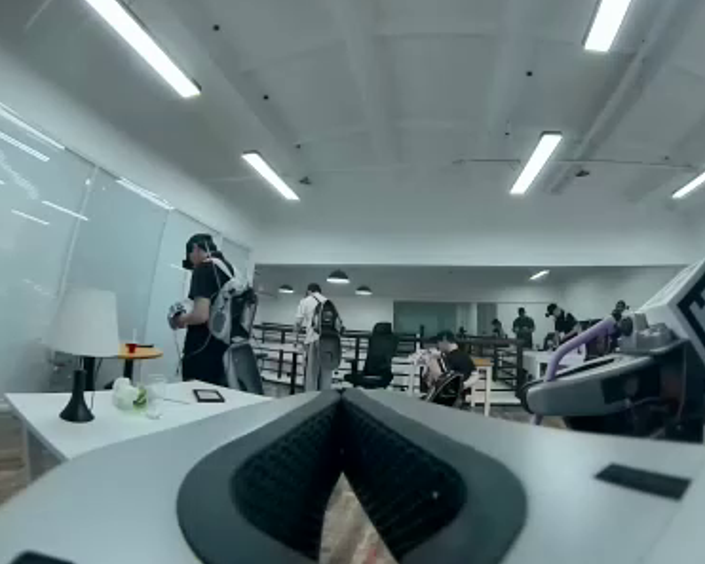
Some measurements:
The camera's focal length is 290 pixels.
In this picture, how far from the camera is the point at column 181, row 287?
Roughly 341cm.
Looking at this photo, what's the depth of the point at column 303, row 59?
Somewhere near 249cm.
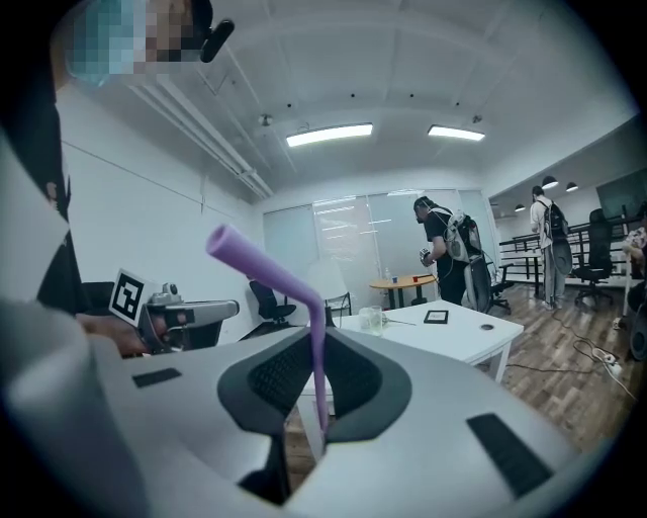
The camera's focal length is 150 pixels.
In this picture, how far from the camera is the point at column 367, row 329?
Roughly 69cm.
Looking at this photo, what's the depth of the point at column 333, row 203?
Somewhere near 293cm.
